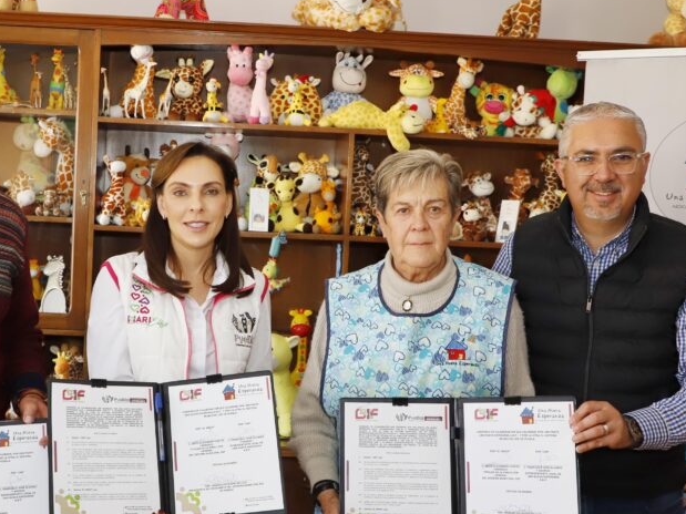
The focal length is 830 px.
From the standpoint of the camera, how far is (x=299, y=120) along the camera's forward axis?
333 centimetres

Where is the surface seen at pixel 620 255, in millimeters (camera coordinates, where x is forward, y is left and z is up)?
(1911, -613, 5)

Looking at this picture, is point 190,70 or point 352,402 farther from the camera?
point 190,70

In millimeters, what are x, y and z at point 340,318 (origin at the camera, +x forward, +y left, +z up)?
(1771, 6, -131)

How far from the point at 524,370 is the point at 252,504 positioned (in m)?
0.65

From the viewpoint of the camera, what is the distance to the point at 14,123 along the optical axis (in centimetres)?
319

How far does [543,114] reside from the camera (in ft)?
11.7

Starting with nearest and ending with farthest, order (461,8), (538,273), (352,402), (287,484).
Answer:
(352,402), (538,273), (287,484), (461,8)

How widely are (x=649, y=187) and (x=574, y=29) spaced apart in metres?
1.16

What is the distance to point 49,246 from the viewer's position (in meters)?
3.31

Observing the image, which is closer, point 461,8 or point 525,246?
point 525,246

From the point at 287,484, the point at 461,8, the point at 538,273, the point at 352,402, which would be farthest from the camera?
the point at 461,8

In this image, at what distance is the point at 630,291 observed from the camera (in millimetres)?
1891

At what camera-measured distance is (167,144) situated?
338 centimetres

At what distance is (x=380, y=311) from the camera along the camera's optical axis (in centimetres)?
175

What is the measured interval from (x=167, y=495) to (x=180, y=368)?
0.35 m

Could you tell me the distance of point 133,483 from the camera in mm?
1533

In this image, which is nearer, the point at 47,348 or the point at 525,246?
the point at 525,246

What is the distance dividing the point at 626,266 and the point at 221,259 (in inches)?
36.4

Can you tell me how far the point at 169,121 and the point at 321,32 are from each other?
2.31ft

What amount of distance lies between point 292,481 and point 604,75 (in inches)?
75.1

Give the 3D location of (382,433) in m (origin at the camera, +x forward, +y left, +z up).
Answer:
(1.59, -0.07, -0.33)

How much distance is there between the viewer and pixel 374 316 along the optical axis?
1.75 meters
